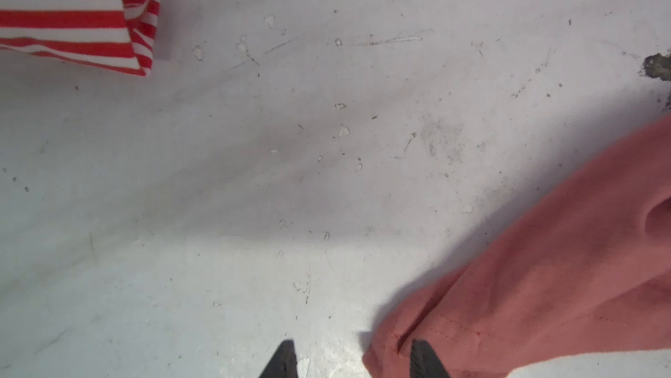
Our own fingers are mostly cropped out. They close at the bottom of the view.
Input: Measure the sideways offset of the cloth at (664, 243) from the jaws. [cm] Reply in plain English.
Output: Best guess: 11.4 centimetres to the right.
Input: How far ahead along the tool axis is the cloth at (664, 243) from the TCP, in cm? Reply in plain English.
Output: Estimated 3.0 centimetres.
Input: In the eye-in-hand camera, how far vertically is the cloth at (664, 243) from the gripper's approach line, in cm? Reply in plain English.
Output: The cloth at (664, 243) is 1.8 centimetres up.
